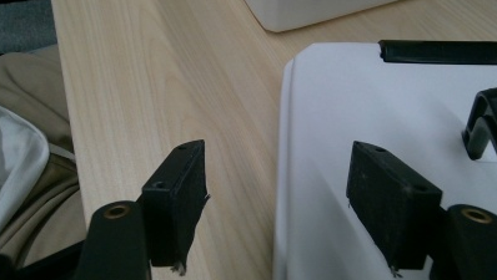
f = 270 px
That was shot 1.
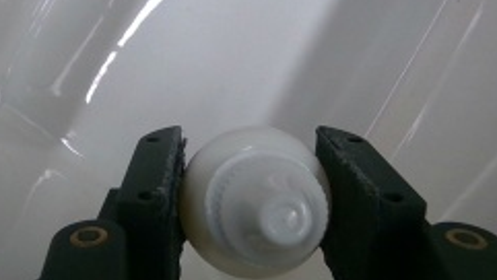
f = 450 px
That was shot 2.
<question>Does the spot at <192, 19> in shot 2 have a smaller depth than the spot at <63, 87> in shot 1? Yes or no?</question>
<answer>yes</answer>
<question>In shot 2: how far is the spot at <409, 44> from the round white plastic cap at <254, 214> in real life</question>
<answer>around 0.146 m</answer>
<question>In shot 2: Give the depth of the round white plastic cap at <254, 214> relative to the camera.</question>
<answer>around 0.081 m</answer>
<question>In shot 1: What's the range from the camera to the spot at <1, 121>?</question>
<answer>around 0.256 m</answer>
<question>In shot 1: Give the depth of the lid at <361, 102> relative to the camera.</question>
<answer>around 0.142 m</answer>
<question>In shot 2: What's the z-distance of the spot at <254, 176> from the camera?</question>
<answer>around 0.084 m</answer>
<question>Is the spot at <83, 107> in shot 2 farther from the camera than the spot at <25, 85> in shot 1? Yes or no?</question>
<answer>no</answer>
